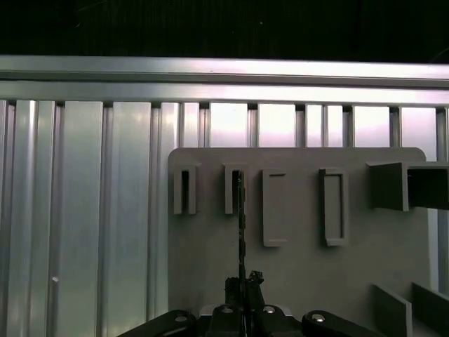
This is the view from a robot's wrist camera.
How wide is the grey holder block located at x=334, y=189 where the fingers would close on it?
1.9 centimetres
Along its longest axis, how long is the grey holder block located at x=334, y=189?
5.7 centimetres
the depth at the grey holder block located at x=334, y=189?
21.0 centimetres
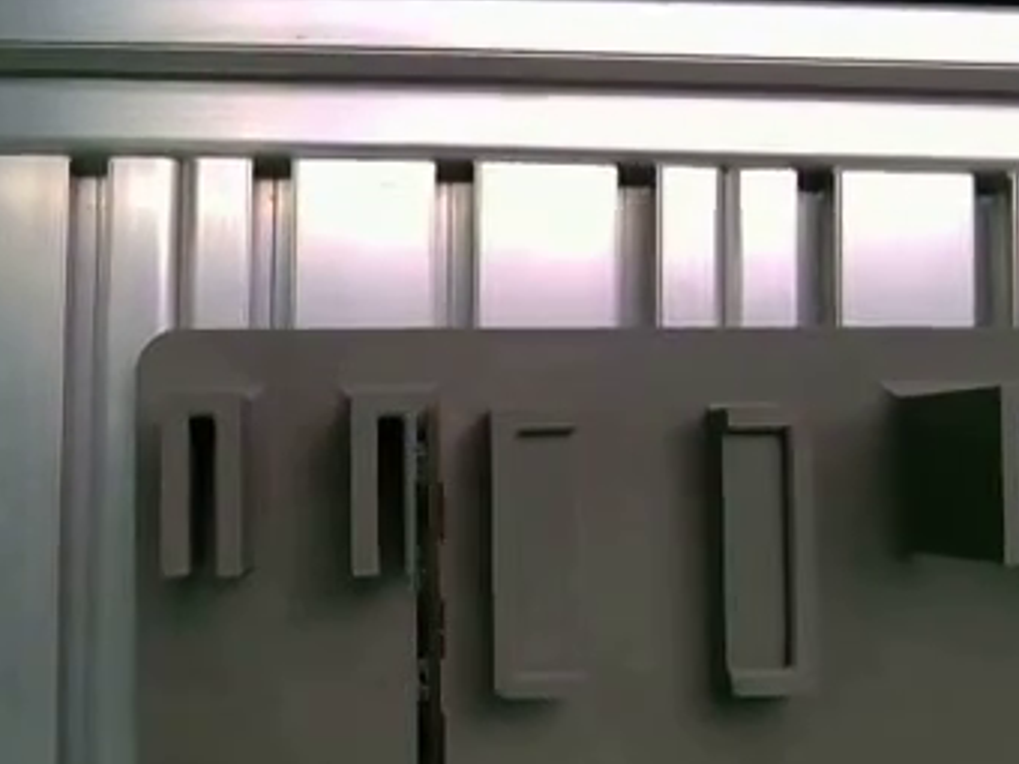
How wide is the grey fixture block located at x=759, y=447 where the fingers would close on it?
1.8 centimetres
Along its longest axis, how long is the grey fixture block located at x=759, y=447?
5.7 centimetres
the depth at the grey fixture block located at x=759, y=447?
24.0 centimetres
